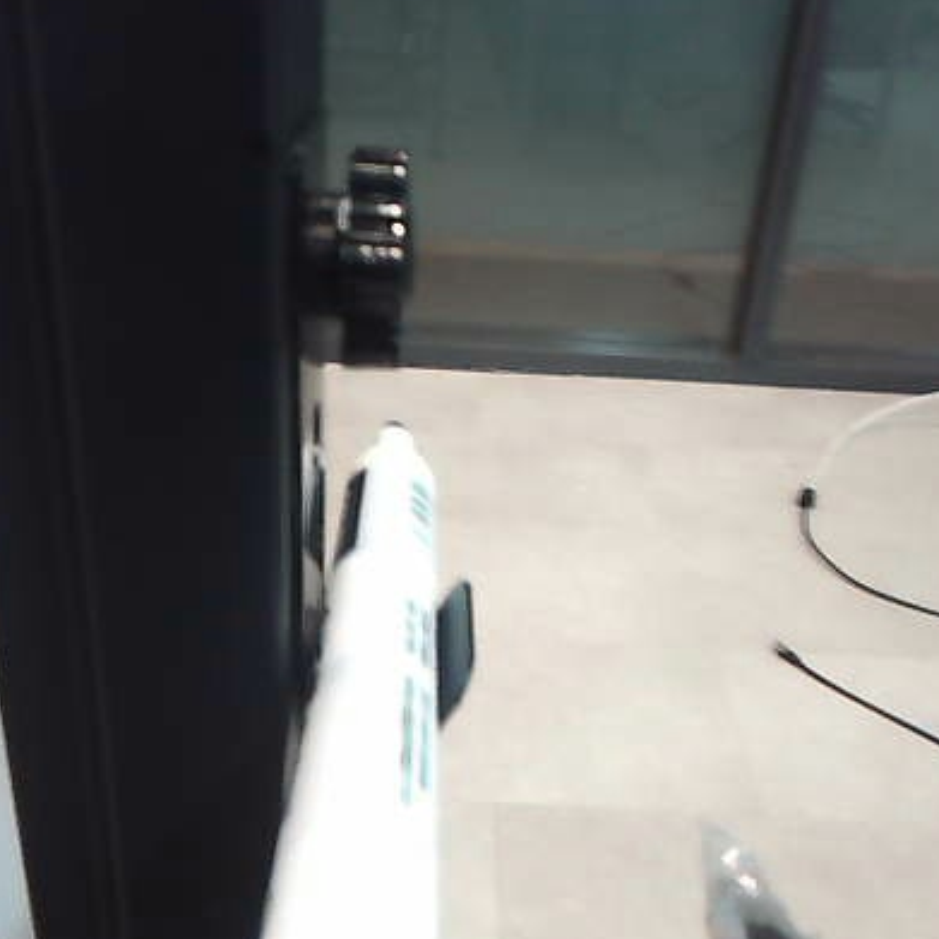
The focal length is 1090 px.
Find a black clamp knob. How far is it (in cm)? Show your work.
Location: (361, 224)
Opposite edges: (306, 255), (411, 255)
Span in the image = 411 - 306 = 105 px
True span ≈ 1.0 cm
Distance from the camera = focal length * true span / span in the image = 1090 * 1.0 / 105 = 10.4 cm
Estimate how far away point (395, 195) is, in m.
0.106
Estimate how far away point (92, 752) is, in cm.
12.6
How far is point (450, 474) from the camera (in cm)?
185.6
